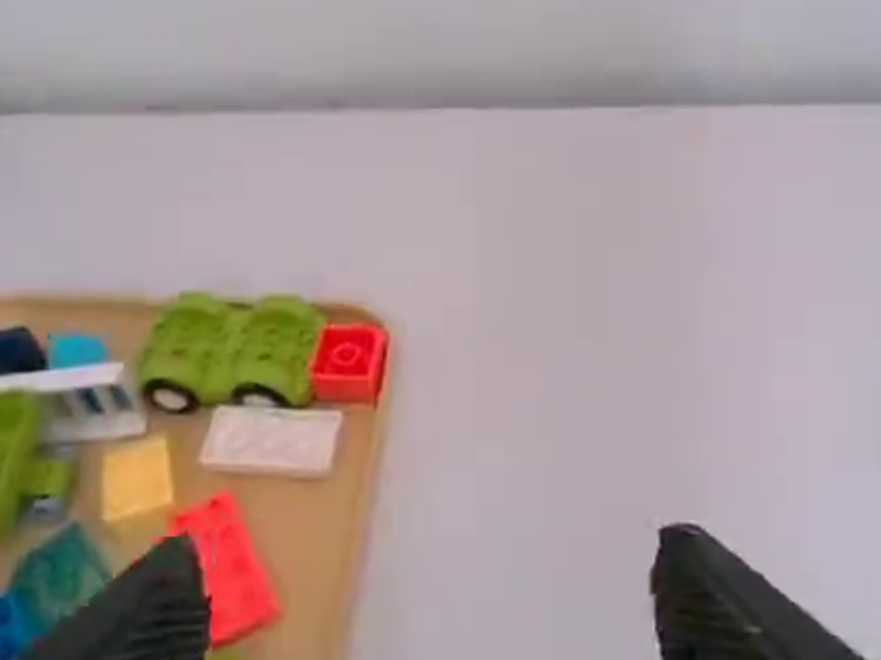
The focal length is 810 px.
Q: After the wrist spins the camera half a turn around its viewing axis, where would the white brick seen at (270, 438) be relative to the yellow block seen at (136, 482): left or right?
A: Left.
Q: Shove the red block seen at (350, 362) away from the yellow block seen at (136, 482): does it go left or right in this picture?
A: Right.
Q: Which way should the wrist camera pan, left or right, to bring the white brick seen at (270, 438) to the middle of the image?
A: Left.
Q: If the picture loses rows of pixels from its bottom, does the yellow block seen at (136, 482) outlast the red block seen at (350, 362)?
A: No.
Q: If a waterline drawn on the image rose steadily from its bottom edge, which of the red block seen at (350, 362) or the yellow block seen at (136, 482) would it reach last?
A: The red block.
